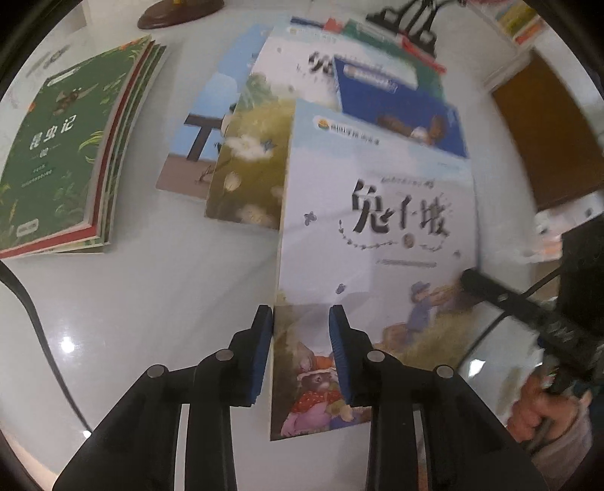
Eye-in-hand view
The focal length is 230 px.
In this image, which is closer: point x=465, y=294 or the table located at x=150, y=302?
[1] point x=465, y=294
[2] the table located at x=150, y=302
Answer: 2
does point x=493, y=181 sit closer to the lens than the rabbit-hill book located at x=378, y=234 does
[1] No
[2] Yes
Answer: 1
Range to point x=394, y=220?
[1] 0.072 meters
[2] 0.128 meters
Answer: 2
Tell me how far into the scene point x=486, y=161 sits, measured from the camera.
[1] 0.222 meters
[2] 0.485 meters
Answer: 1
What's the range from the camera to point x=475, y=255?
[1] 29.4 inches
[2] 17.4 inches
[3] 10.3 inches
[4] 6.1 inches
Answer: 4
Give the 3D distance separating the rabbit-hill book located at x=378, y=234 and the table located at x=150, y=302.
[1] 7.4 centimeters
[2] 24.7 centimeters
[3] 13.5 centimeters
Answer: 3
